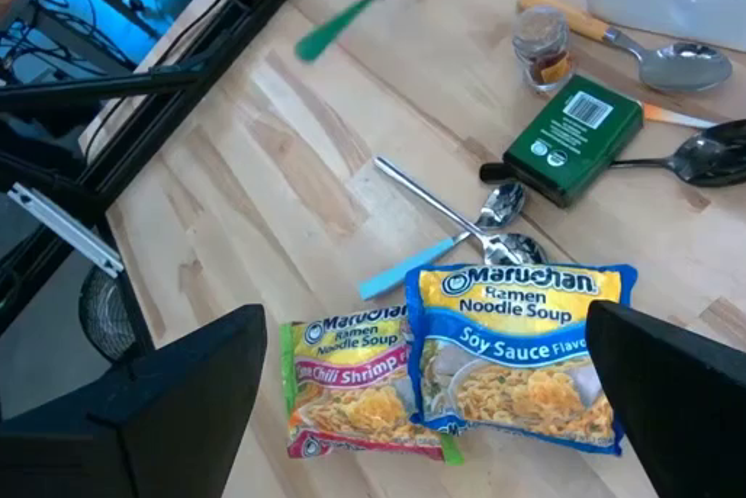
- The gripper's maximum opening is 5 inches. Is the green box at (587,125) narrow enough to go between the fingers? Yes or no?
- yes
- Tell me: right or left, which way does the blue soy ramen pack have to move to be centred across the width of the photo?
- left
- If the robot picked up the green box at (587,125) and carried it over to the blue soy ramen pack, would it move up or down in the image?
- down
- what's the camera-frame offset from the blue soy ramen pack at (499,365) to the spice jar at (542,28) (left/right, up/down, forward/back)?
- 1.7 inches right, 9.0 inches up, 2.0 inches forward
